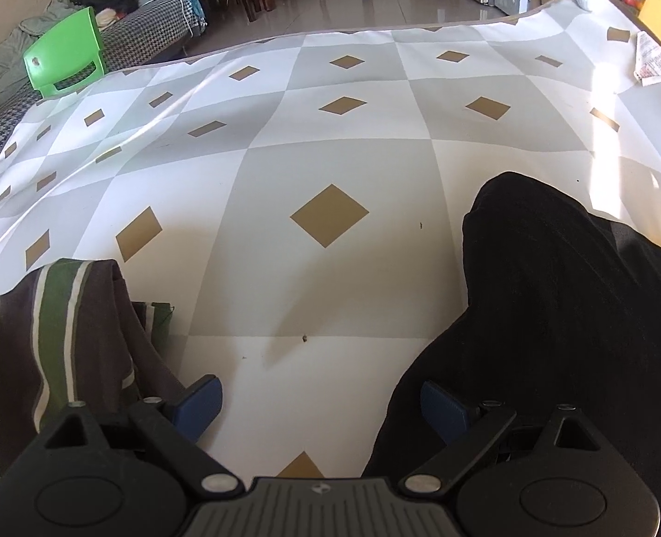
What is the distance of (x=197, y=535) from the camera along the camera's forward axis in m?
0.04

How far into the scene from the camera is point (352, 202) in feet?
0.81

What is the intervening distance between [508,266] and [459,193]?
0.11 meters

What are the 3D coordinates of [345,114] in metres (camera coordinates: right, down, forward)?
(0.016, -0.163, 0.339)

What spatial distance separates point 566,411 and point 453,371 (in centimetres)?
6.8

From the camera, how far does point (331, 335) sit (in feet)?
0.62

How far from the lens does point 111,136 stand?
0.49m

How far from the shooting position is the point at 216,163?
0.30 metres

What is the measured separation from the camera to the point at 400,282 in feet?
0.67

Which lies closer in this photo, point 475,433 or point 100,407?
point 475,433

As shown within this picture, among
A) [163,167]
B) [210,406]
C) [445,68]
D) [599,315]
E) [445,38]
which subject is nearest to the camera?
[210,406]

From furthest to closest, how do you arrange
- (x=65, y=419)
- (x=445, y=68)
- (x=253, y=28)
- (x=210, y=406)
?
(x=253, y=28), (x=445, y=68), (x=210, y=406), (x=65, y=419)

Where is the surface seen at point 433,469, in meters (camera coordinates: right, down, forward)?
(0.021, 0.039, 0.058)

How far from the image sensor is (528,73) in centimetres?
37.9

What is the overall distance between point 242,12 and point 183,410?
2.72m

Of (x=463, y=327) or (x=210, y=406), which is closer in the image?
(x=210, y=406)

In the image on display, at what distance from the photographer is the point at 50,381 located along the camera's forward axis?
0.13 meters

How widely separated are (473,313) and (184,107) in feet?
1.70

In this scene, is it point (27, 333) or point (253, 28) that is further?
point (253, 28)

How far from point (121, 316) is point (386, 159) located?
225 millimetres

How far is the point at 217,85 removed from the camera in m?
0.49

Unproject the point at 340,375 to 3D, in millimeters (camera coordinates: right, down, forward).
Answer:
(6, 56, 175)

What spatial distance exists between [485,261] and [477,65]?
1.354ft
